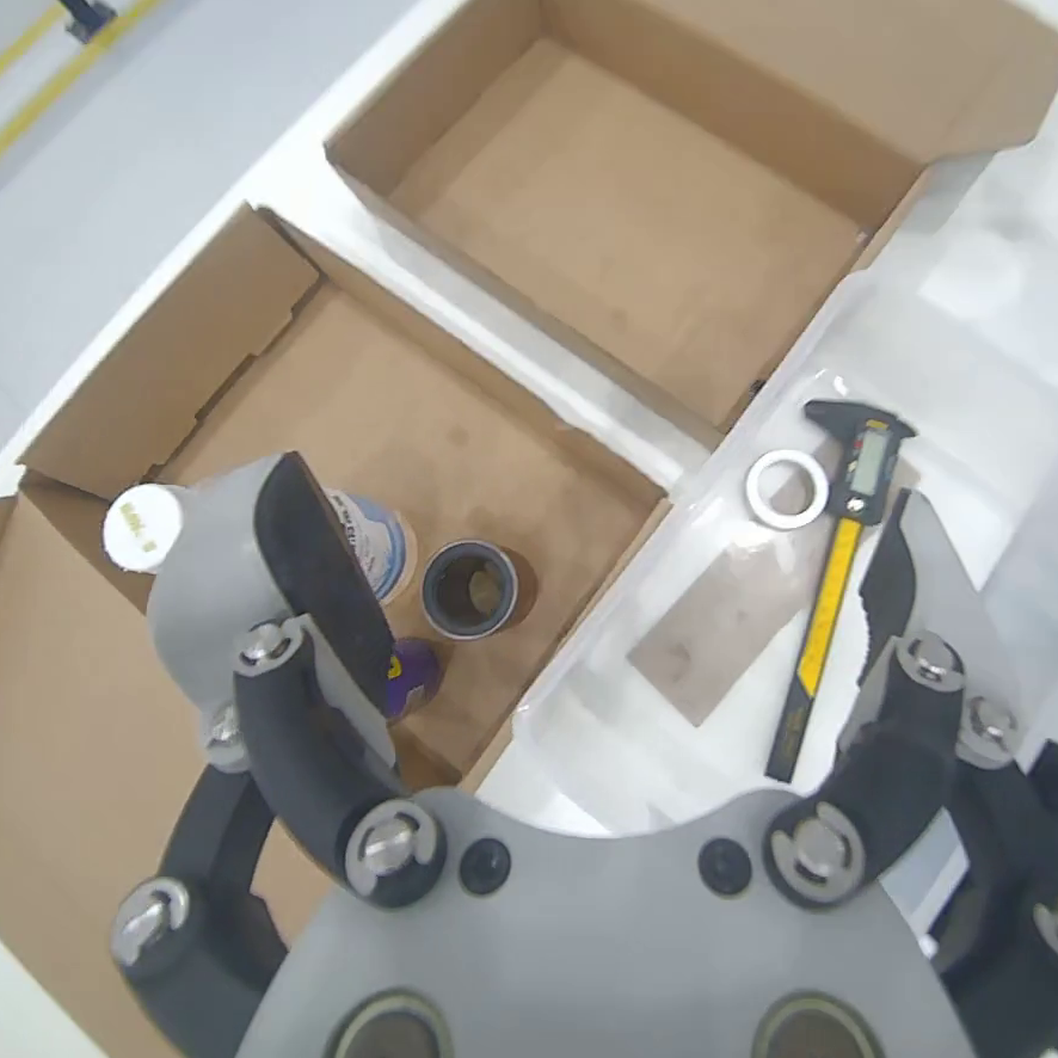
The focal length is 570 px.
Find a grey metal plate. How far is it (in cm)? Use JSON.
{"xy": [715, 643], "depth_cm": 34.8}
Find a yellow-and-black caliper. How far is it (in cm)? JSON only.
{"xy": [830, 585], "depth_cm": 34.4}
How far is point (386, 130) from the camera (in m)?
0.38
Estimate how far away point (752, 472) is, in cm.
35.6
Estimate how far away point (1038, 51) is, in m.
0.41
